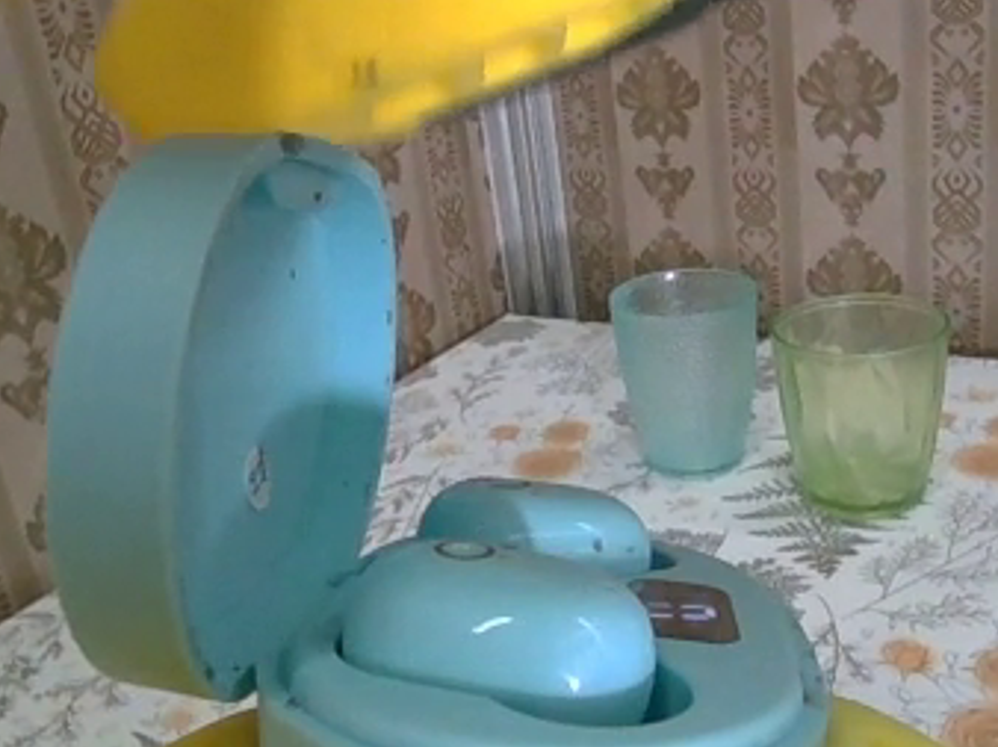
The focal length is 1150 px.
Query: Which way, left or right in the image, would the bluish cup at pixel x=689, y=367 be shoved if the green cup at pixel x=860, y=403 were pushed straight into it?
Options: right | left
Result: left
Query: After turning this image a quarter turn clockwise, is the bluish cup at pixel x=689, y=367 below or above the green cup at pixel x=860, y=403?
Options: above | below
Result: above
